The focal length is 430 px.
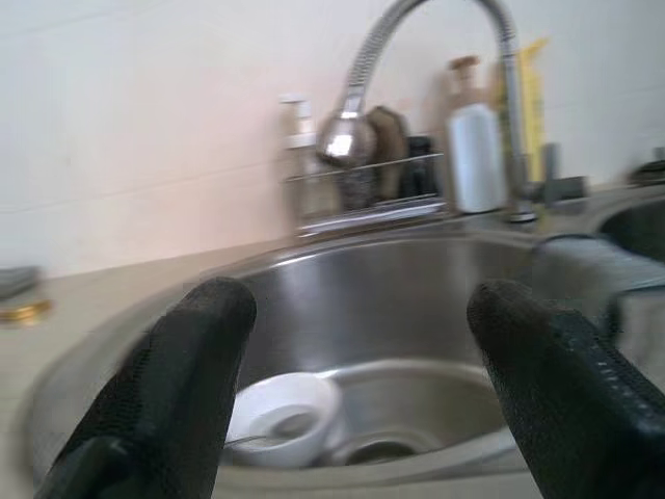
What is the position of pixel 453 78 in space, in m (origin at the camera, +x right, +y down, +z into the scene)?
(0.151, -0.219, 0.541)

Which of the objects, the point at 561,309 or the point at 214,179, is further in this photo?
the point at 214,179

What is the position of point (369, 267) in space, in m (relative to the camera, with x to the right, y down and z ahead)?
(0.042, 0.023, 0.527)

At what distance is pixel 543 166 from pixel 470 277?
0.138 metres

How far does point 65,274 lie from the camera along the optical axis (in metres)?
0.675

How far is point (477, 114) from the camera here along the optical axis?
1.688ft

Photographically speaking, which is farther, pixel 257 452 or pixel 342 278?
pixel 342 278

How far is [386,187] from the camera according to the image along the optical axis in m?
0.541

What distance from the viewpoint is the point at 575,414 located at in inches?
2.53

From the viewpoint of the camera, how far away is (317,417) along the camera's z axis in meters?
0.435

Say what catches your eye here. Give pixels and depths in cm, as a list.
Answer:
- white bowl (280, 416): 45.0 cm

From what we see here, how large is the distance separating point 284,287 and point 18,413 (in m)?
0.293

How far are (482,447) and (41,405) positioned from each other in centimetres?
25.3

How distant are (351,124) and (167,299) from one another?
0.258 metres

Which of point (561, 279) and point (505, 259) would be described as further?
point (505, 259)

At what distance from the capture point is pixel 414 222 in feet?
1.784

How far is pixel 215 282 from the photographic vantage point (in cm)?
9.7

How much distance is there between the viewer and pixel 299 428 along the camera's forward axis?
432 millimetres
